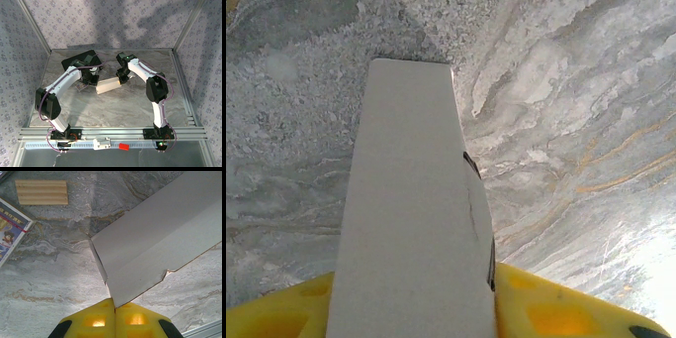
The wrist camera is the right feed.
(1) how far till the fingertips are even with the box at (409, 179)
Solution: 9 mm from the fingertips.
